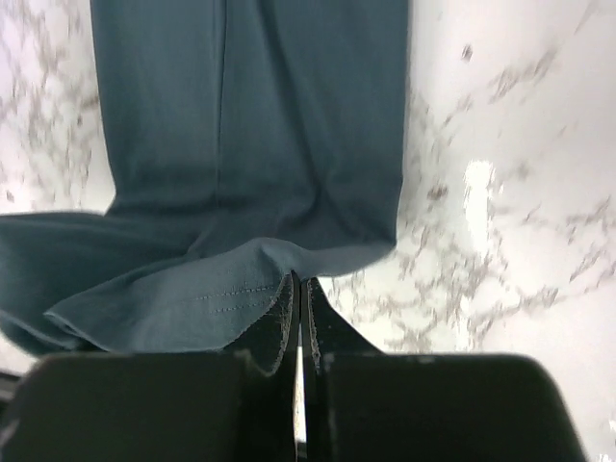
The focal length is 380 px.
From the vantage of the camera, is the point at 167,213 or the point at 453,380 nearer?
the point at 453,380

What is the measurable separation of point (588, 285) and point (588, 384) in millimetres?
71

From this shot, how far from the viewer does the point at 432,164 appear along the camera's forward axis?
0.239 metres

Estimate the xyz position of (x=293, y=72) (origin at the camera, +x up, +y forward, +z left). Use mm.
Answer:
(104, 244, 9)

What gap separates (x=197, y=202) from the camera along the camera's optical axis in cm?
28.9

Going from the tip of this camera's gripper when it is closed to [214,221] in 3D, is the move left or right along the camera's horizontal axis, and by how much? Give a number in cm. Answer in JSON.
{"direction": "left", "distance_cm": 6.7}

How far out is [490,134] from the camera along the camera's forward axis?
0.225 metres

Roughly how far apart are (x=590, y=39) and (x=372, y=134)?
12.3 centimetres

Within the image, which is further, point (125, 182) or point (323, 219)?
point (125, 182)

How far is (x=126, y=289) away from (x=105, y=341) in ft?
0.135

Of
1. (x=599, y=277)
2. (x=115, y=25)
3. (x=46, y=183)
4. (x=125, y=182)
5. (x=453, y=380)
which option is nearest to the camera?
(x=453, y=380)

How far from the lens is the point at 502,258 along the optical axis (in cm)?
24.1

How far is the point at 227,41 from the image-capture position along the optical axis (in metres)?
0.250

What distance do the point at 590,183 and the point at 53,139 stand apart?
1.341ft

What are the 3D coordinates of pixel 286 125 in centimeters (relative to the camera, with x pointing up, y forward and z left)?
(7.0, 24.9, 1.3)

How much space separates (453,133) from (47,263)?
0.841ft

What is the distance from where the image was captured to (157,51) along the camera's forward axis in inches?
10.66

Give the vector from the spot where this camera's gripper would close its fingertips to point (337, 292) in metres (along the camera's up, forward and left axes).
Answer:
(-0.025, 0.136, -0.025)

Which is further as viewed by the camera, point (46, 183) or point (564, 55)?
point (46, 183)

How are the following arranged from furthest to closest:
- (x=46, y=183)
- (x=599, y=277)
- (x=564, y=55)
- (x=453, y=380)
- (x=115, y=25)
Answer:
(x=46, y=183)
(x=115, y=25)
(x=599, y=277)
(x=564, y=55)
(x=453, y=380)

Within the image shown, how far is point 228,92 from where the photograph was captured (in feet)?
0.853

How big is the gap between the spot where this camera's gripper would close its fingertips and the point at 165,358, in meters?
0.116

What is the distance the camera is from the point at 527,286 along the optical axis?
0.792 ft

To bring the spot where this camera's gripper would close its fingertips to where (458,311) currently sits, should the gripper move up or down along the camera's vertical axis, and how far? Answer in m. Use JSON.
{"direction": "down", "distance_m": 0.034}

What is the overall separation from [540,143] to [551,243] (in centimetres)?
6.1

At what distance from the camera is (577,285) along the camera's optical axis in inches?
9.14

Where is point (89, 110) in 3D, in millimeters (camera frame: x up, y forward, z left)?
(101, 310, 181)
